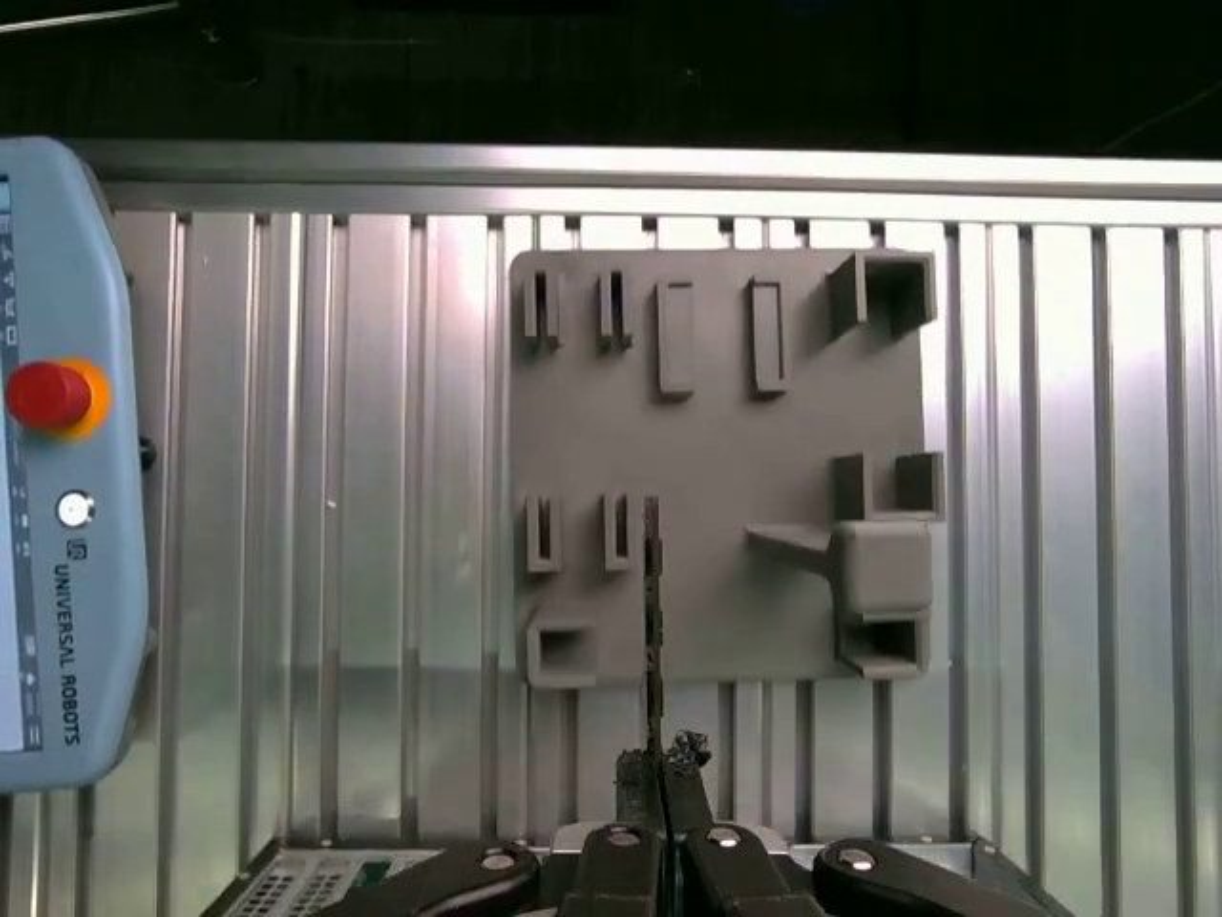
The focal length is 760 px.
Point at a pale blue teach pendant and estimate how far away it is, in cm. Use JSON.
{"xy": [67, 633], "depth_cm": 33.1}
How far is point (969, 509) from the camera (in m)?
0.388
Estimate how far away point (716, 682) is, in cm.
38.0
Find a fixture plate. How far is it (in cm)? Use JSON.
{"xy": [745, 461], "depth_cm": 37.7}
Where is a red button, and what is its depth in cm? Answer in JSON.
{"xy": [48, 396], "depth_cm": 31.5}
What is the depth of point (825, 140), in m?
1.187
